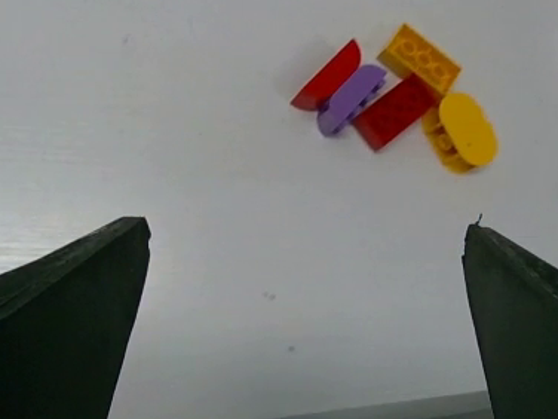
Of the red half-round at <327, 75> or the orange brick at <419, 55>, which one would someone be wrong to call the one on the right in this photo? The red half-round.
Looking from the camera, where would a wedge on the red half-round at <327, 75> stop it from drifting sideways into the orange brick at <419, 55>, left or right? Right.
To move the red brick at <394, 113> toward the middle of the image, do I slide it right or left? Left.
